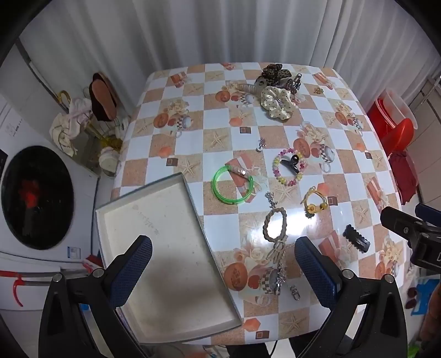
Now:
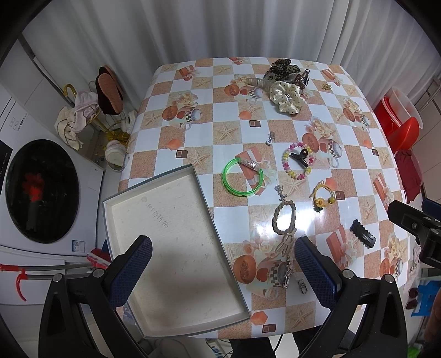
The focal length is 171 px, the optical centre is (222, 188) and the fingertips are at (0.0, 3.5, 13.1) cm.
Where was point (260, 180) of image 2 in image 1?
[250, 187]
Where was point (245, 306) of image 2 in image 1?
[237, 313]
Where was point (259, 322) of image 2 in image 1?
[252, 328]
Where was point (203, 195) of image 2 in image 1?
[193, 203]
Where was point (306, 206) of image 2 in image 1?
[297, 213]
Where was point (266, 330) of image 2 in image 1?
[260, 337]
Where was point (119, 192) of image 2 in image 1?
[112, 200]
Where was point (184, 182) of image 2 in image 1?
[175, 190]
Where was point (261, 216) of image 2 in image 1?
[252, 223]
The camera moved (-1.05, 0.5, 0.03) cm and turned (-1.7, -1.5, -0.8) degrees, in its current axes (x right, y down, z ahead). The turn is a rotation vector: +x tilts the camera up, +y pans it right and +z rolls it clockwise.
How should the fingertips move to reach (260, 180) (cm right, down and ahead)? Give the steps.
Match in image 1: (250, 187)
Lens distortion: small
Corrected for the turn = (250, 187) rotated by (1.7, 1.5, 0.8) degrees = (255, 182)
Disparity in x = 255 - 260 = -5 px, too small to triangulate
Depth: about 31.3 cm
Right of the camera = (x - centre x) * depth / focal length = (260 - 222) * 31.3 / 171 = 7.0 cm
Down from the camera = (y - centre y) * depth / focal length = (180 - 188) * 31.3 / 171 = -1.5 cm
From the fingertips = (right, down, depth) - fingertips = (7.0, -1.5, 31.3) - (0.0, 3.5, 13.1) = (7.0, -5.0, 18.2) cm
Between the fingers? no
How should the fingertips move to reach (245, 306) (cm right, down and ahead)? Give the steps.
Match in image 1: (237, 313)
Lens distortion: too large to triangulate
Depth: about 24.0 cm
Right of the camera: about 4.0 cm
Down from the camera: about 20.2 cm
From the fingertips = (right, down, depth) - fingertips = (4.0, 20.2, 24.0) - (0.0, 3.5, 13.1) = (4.0, 16.7, 10.9) cm
Between the fingers? no
